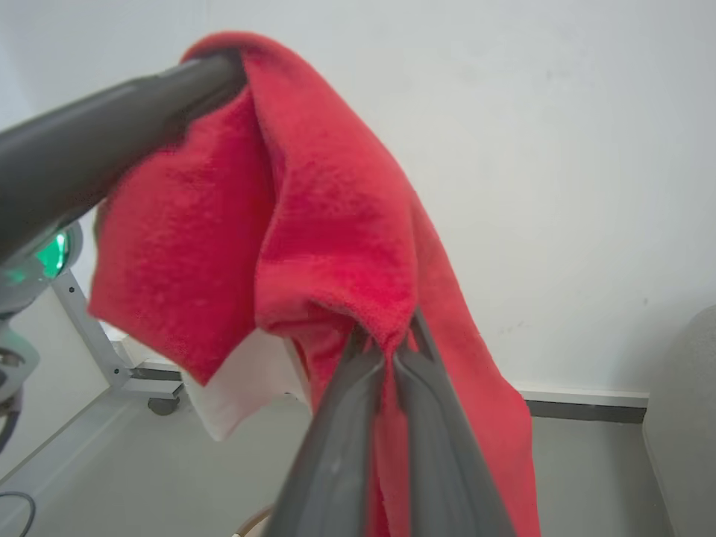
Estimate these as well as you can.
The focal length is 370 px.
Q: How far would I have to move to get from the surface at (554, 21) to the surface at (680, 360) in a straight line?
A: 42.9 cm
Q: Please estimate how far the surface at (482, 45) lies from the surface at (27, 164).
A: 50.1 cm
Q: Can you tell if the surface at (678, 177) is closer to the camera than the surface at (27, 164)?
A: no
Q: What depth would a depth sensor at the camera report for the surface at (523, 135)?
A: 47.5 cm
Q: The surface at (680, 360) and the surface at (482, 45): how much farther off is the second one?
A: 8.9 cm
